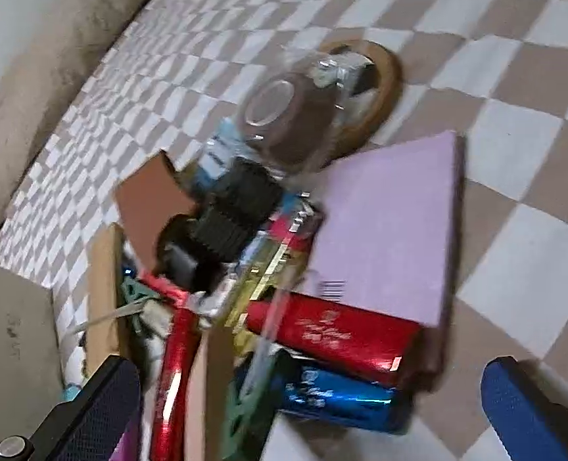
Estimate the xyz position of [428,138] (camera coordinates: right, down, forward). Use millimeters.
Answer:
(61, -40, 162)

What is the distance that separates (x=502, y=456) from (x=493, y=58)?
0.167 meters

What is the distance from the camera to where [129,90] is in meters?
0.553

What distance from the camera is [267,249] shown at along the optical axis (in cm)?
19.0

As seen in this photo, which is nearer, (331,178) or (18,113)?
(331,178)

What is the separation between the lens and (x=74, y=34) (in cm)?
77.3

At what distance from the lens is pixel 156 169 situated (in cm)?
25.1

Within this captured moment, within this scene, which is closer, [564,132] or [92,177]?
[564,132]

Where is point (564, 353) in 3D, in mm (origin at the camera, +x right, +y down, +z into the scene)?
(80, 35, 92)

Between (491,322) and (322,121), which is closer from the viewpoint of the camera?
(491,322)

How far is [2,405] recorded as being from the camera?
0.749 ft

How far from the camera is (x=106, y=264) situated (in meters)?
0.297

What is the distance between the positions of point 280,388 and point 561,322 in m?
0.095

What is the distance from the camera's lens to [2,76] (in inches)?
34.46

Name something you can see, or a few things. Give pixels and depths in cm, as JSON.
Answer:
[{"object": "round brown lid", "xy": [291, 113], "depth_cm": 19.2}, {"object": "blue lighter", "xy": [341, 399], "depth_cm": 12.3}, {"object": "lilac card", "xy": [394, 225], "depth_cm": 15.4}, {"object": "red lighter", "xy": [341, 340], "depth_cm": 12.6}, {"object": "green clothes peg", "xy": [248, 422], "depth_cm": 12.4}, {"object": "black comb-like clip", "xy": [229, 219], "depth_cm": 20.1}]

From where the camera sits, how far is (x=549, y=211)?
0.114 metres

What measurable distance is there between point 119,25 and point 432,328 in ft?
3.172

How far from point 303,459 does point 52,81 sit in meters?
0.971
